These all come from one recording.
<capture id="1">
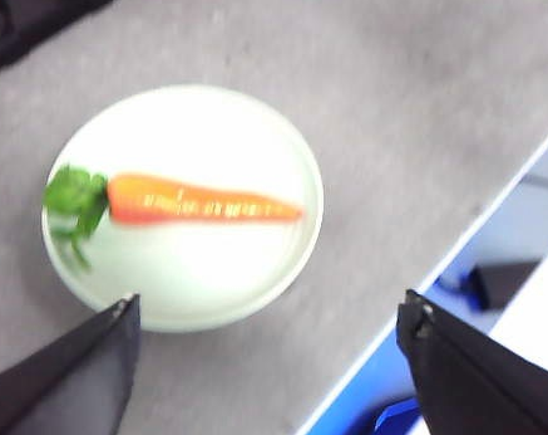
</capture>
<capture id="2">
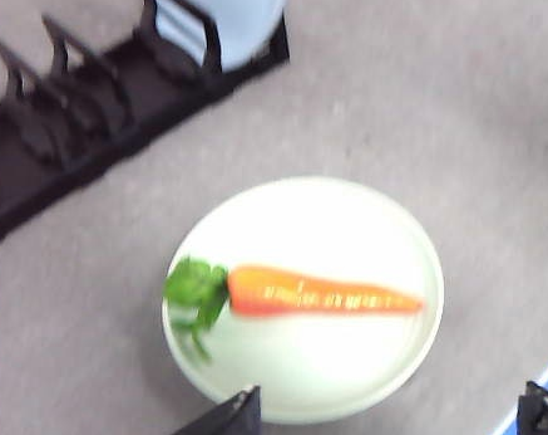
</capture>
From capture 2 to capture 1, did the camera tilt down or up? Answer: Down.
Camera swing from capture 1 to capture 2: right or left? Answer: Left.
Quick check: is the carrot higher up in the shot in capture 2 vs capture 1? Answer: No.
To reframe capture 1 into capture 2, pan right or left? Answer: Left.
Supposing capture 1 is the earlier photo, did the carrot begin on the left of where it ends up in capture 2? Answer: Yes.
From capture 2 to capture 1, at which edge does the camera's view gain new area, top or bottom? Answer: Bottom.
